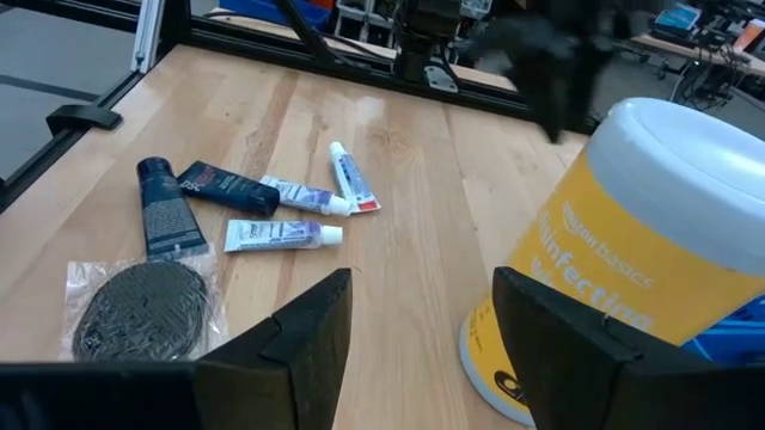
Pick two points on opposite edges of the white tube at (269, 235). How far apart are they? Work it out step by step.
Physical size ≈ 10.1 cm
Opposite edges: (226, 235), (342, 235)
Apparent size = 342 - 226 = 116 px
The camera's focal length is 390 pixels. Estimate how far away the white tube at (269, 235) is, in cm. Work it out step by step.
Depth = focal length · physical size / apparent size = 390 · 10.1 / 116 = 34.0 cm
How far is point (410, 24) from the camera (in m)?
0.569
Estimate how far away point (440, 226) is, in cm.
42.2
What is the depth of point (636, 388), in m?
0.054
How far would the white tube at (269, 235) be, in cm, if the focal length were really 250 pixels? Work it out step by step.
Depth = focal length · physical size / apparent size = 250 · 10.1 / 116 = 21.8 cm
